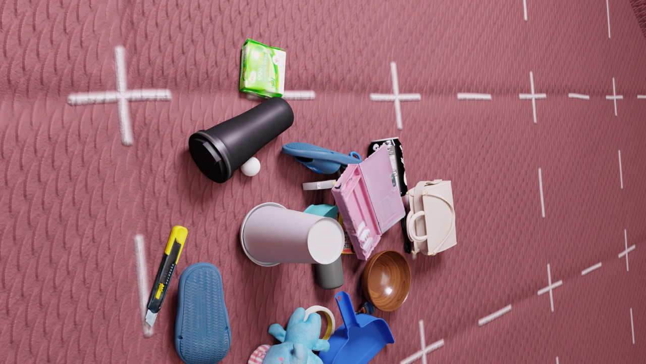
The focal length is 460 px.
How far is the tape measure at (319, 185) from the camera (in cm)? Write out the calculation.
Edge pixels: (302, 187), (335, 183)
Real span parallel to the image plane ≈ 7.5 cm
Span in the image = √((335 - 302)² + (187 - 183)²) = 33 px
Distance from the camera = focal length × real span / span in the image = 460 × 7.5 / 33 = 104.5 cm
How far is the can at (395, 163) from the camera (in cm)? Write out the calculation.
Edge pixels: (393, 137), (402, 196)
Real span parallel to the image plane ≈ 14.8 cm
Span in the image = √((402 - 393)² + (196 - 137)²) = 60 px
Distance from the camera = focal length × real span / span in the image = 460 × 14.8 / 60 = 113.5 cm
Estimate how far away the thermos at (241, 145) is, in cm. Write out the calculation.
Edge pixels: (194, 161), (294, 115)
Real span parallel to the image plane ≈ 21.7 cm
Span in the image = √((294 - 194)² + (161 - 115)²) = 110 px
Distance from the camera = focal length × real span / span in the image = 460 × 21.7 / 110 = 90.7 cm
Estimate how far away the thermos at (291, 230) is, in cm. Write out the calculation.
Edge pixels: (239, 235), (344, 235)
Real span parallel to the image plane ≈ 20.3 cm
Span in the image = 344 - 239 = 105 px
Distance from the camera = focal length × real span / span in the image = 460 × 20.3 / 105 = 88.9 cm
